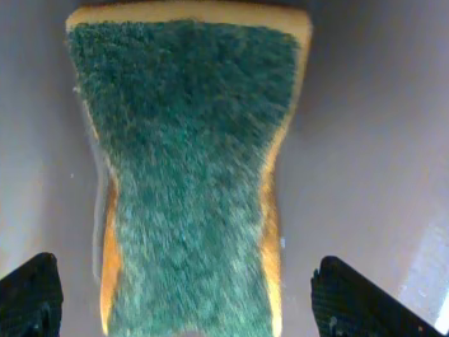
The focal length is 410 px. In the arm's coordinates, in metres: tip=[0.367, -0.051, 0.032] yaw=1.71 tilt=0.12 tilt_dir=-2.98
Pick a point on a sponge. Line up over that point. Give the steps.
Sponge: pixel (191, 64)
Spot straight below the gripper: (184, 256)
Error right in the picture ≈ 0.002 m
Error up in the picture ≈ 0.047 m
Picture right, in the arm's axes = (cos(yaw), sin(yaw)) = (cos(1.71), sin(1.71)) = (-0.139, 0.990)
Picture up, in the arm's axes = (-sin(yaw), cos(yaw)) = (-0.990, -0.139)
Move = error right * picture right + error up * picture up = 0.002 * (-0.139, 0.990) + 0.047 * (-0.990, -0.139) = (-0.047, -0.005) m
Goal = tip + move = (0.367, -0.051) + (-0.047, -0.005) = (0.320, -0.056) m
Length of the move = sqrt((-0.047)^2 + (-0.005)^2) = 0.047 m
Lined up to begin with (within 0.02 m)? 0.047 >= 0.02, so no
